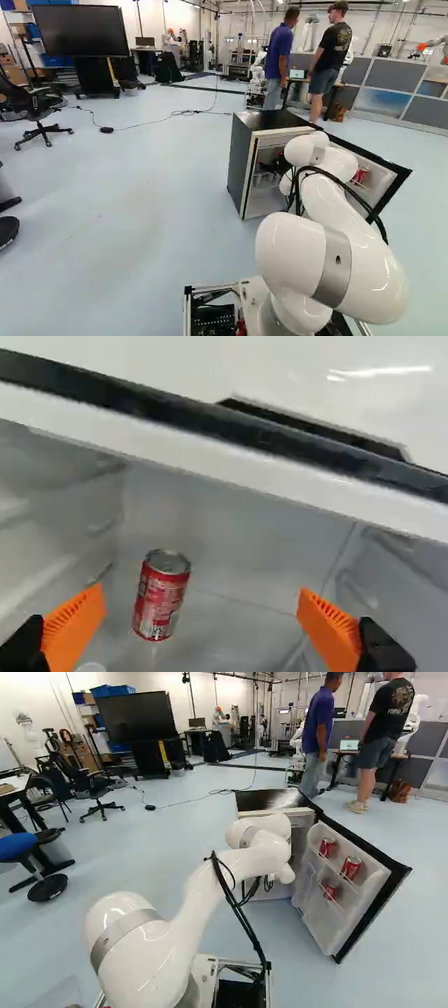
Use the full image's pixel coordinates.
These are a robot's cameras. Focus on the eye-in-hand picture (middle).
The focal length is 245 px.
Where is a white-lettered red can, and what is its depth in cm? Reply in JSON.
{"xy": [160, 597], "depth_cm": 27.6}
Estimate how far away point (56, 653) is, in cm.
12.1
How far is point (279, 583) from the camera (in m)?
0.429
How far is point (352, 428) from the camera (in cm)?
9.3
